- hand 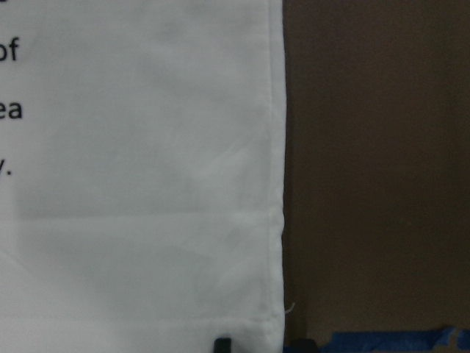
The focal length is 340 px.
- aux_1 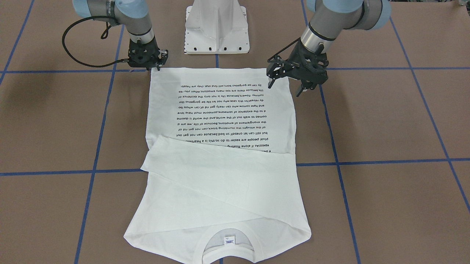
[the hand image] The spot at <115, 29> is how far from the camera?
about 13.3 centimetres
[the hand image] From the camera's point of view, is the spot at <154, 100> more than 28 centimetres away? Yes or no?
no
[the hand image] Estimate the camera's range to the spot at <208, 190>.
about 14.1 centimetres
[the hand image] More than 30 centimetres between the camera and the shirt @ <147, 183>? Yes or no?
no
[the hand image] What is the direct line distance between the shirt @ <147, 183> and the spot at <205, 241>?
about 3.4 centimetres
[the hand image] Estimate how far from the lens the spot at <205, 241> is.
about 14.3 centimetres
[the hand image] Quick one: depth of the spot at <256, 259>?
about 14.5 centimetres
